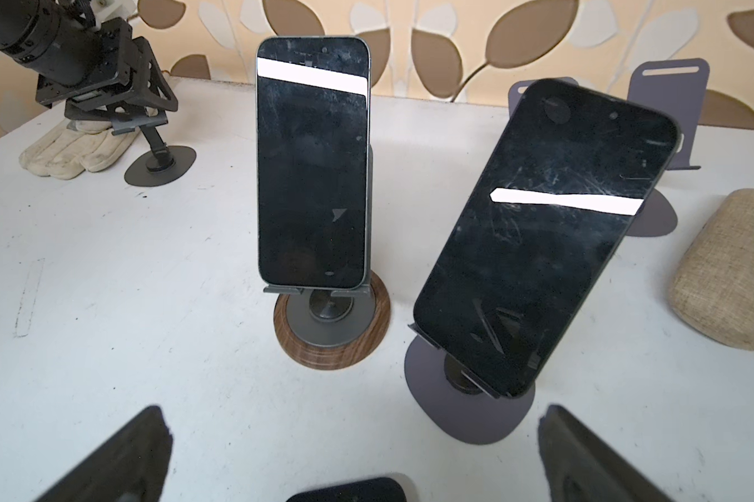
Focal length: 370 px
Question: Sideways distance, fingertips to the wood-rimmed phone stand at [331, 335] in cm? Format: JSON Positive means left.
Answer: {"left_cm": 1.5}

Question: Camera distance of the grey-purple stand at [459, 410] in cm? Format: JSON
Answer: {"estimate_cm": 24.4}

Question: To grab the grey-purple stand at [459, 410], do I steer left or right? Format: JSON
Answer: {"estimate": "right"}

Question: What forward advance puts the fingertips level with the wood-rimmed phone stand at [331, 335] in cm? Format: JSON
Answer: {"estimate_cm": 15.0}

